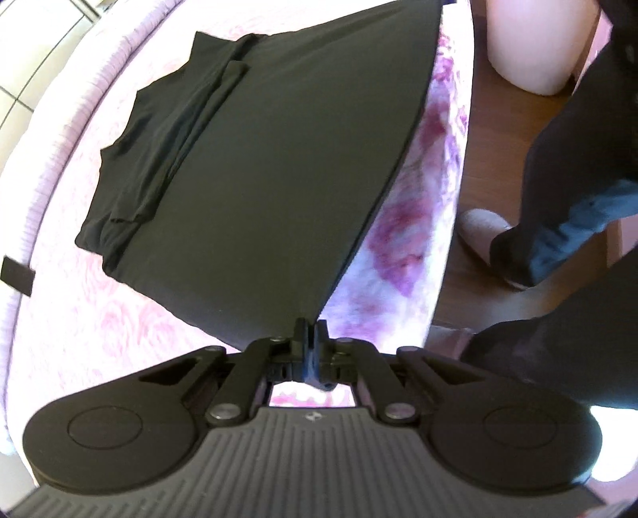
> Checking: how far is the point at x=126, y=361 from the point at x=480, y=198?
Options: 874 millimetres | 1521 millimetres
874 millimetres
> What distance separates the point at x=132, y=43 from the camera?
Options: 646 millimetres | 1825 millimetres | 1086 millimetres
646 millimetres
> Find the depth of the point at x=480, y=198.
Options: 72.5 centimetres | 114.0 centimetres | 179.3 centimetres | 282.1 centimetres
72.5 centimetres
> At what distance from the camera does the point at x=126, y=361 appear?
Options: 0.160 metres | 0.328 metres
0.328 metres
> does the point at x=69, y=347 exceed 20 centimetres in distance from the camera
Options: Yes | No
Yes
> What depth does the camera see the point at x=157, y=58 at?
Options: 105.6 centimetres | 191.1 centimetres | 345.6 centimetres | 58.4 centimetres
58.4 centimetres
